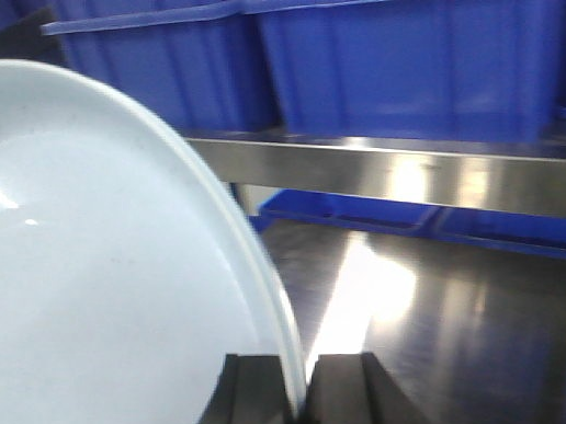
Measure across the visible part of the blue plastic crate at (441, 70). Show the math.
Physical size: about 32.9 cm
Opposite edges: (272, 70), (558, 70)
Size in the image = 558 - 272 = 286 px
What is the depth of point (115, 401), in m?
0.171
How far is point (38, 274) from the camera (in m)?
0.177
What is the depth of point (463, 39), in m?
0.560
